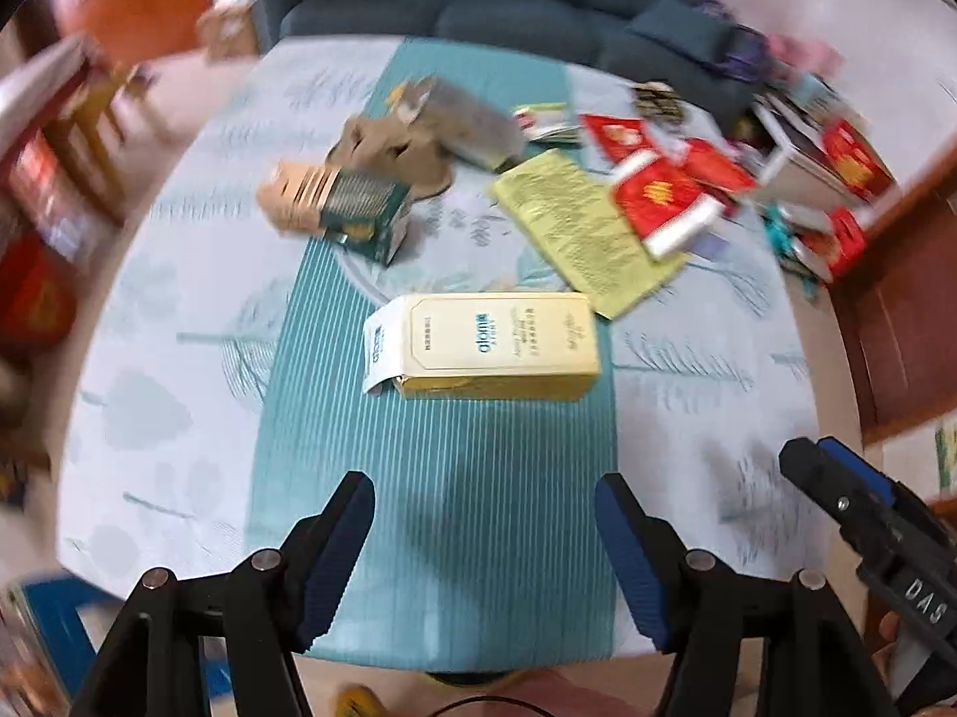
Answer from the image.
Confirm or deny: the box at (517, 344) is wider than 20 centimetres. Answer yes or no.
No.
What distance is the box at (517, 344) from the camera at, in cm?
It's roughly 23.2 centimetres from the lens.
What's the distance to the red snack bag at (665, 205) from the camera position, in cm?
The camera is 28.4 centimetres from the red snack bag at (665, 205).
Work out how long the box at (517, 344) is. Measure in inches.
Somewhere around 5.5 inches.
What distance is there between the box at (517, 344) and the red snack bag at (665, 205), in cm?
Best guess: 17.6 centimetres.
